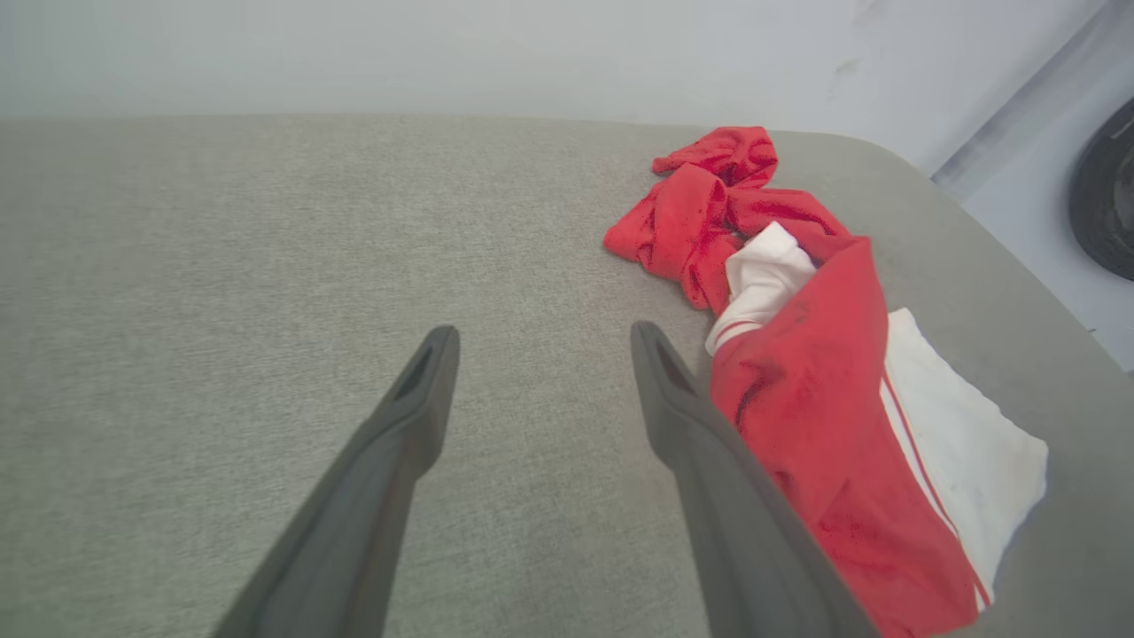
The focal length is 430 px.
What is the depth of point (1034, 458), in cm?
26.0
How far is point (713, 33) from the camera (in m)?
0.56
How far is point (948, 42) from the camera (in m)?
0.68
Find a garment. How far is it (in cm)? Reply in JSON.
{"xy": [856, 441], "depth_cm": 18.1}
